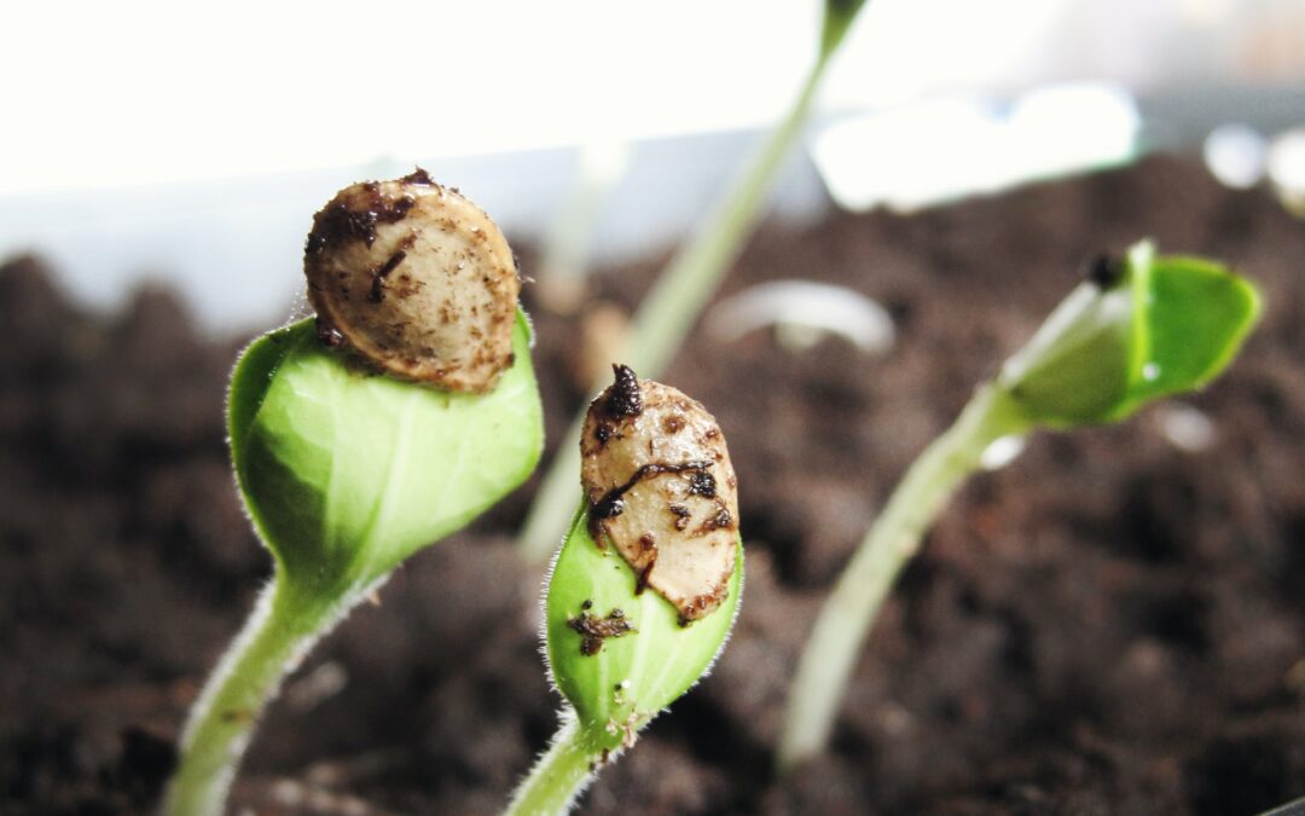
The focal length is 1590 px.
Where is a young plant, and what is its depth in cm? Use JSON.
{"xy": [363, 433], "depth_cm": 9.4}
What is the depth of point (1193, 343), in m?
0.117
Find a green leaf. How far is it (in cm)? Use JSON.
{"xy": [370, 455], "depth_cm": 9.5}
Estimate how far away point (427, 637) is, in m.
0.170
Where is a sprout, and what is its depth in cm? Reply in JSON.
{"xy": [1028, 392], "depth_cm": 12.4}
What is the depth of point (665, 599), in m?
0.088
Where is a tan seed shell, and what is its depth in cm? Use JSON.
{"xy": [662, 490], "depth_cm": 8.6}
